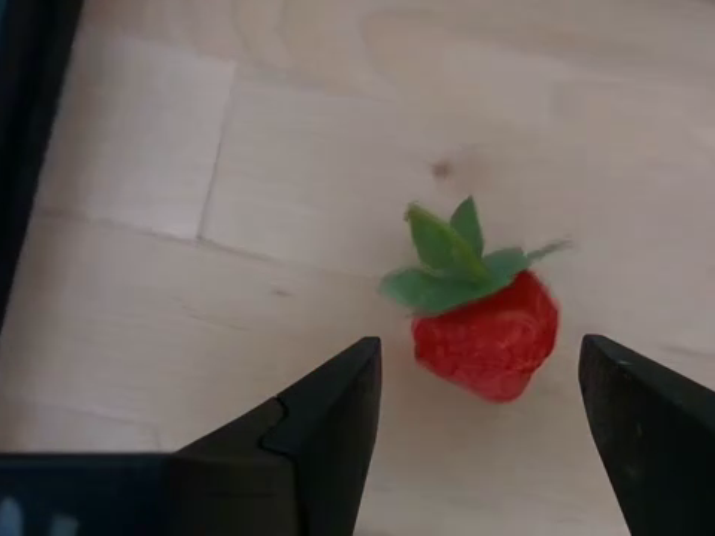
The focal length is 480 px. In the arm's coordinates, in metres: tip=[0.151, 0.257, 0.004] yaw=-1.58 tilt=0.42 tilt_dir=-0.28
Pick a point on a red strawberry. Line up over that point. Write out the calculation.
Red strawberry: pixel (484, 344)
Going straight down, the gripper lands at: (469, 356)
Error right in the picture ≈ 0.001 m
Error up in the picture ≈ 0.004 m
Picture right, in the arm's axes = (cos(yaw), sin(yaw)) = (cos(-1.58), sin(-1.58)) = (-0.009, -1.000)
Picture up, in the arm's axes = (-sin(yaw), cos(yaw)) = (1.000, -0.009)
Move = error right × picture right + error up × picture up = 0.001 × (-0.009, -1.000) + 0.004 × (1.000, -0.009) = (0.004, -0.001) m
New position = tip + move = (0.151, 0.257) + (0.004, -0.001) = (0.155, 0.256) m
Length of the move = √(0.004² + (-0.001)²) = 0.004 m
Lined up before moving (within 0.02 m)? 0.004 < 0.02, so yes
